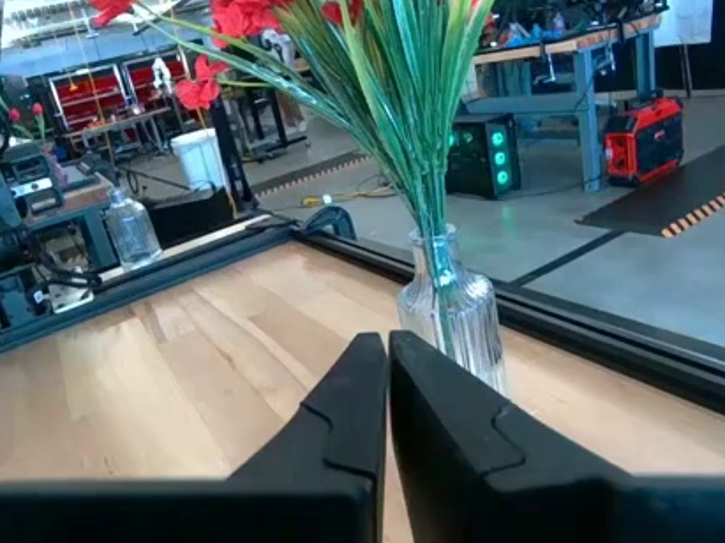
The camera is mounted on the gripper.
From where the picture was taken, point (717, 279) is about two hundred sixteen centimetres away.
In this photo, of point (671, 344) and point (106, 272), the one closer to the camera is point (671, 344).
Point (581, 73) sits three hundred sixteen centimetres from the camera.
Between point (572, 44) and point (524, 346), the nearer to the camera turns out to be point (524, 346).
